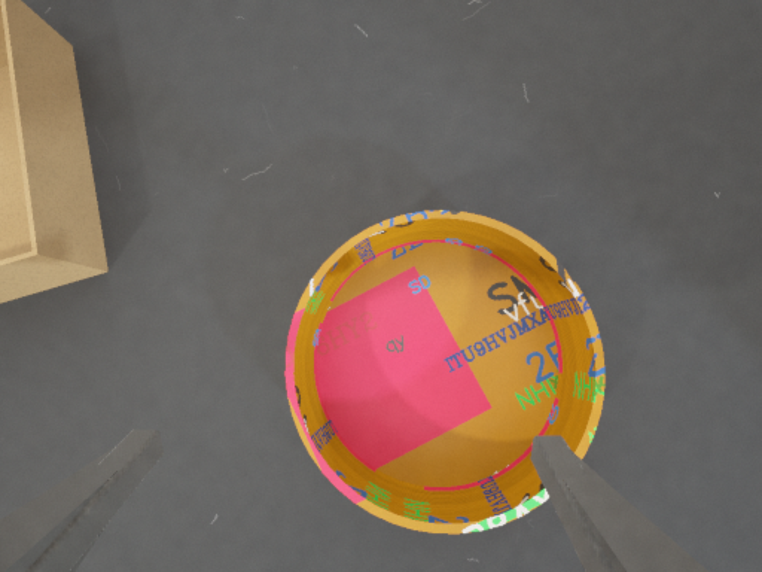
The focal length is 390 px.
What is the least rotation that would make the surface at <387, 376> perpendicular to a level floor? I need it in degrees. about 90°
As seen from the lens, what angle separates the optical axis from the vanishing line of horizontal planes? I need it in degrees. about 80°
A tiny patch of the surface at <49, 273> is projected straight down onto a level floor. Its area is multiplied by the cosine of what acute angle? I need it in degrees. about 90°
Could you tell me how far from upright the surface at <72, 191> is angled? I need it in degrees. about 0°
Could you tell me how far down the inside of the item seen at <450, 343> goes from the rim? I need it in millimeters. about 27 mm
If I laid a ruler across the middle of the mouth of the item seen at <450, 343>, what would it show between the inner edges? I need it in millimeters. about 93 mm
